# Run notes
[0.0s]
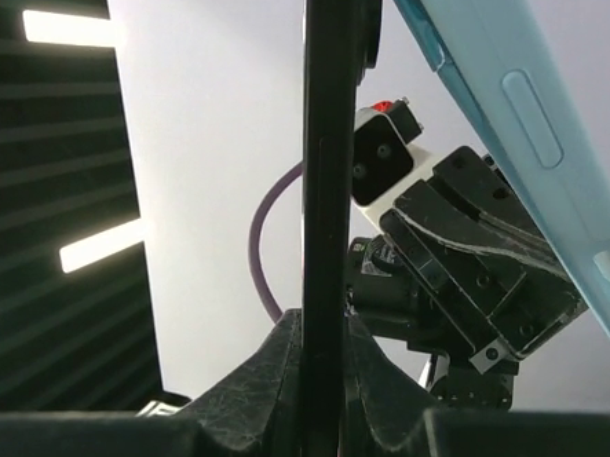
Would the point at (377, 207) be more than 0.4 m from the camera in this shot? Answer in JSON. {"result": false}
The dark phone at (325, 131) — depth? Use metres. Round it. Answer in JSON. {"result_m": 0.1}
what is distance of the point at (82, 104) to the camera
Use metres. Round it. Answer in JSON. {"result_m": 2.5}
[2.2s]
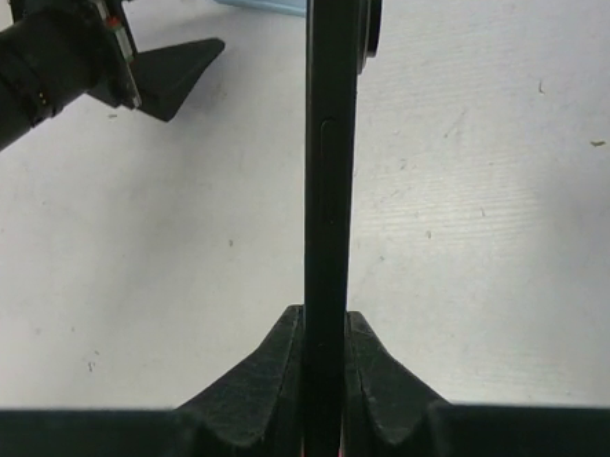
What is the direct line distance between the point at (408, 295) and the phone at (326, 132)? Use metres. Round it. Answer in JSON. {"result_m": 0.3}
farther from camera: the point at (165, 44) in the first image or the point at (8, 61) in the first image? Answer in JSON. {"result": "point at (8, 61) in the first image"}
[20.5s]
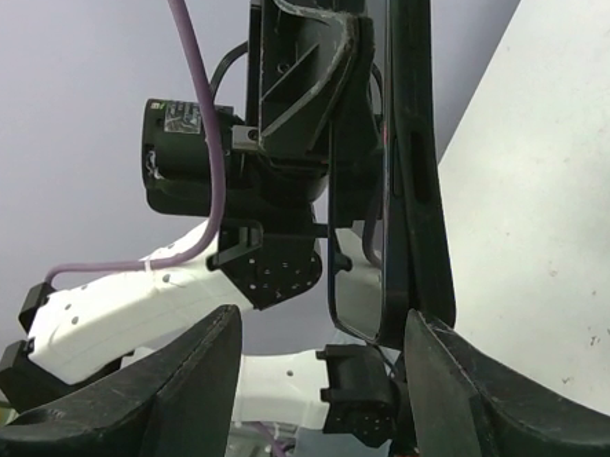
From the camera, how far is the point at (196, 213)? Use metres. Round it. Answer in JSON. {"result_m": 0.4}
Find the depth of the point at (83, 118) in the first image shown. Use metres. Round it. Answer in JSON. {"result_m": 2.5}
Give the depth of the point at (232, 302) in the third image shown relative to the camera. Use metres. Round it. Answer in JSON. {"result_m": 0.4}
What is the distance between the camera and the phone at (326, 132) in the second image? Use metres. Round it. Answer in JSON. {"result_m": 0.1}
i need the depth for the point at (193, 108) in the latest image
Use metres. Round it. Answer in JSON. {"result_m": 0.3}
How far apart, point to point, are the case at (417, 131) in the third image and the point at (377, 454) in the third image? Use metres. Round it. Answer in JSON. {"result_m": 0.6}
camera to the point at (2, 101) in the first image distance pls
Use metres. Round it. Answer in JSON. {"result_m": 2.1}
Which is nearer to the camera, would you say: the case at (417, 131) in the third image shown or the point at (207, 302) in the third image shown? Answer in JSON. {"result": "case at (417, 131) in the third image shown"}
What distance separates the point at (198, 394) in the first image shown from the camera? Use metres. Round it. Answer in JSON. {"result_m": 1.0}
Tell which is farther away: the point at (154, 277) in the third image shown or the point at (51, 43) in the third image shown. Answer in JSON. {"result": "point at (51, 43) in the third image shown"}
